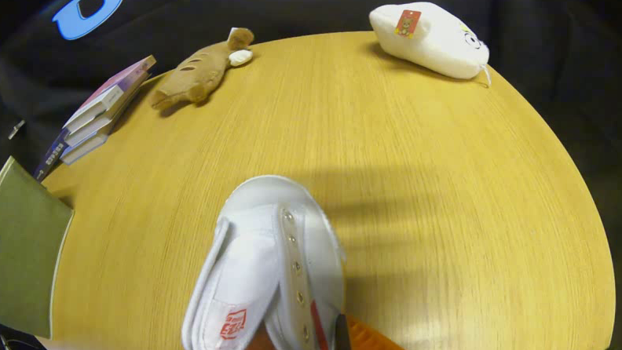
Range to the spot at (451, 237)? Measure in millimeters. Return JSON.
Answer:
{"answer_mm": 177}
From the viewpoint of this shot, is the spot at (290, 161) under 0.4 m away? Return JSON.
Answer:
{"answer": true}
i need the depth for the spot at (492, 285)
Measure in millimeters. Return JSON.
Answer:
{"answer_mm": 143}
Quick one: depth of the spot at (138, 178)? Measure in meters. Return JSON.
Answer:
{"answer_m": 0.302}
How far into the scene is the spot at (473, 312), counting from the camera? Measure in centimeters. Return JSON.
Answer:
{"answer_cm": 13.3}
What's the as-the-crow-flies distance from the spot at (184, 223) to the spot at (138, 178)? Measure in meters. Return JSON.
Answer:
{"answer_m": 0.142}
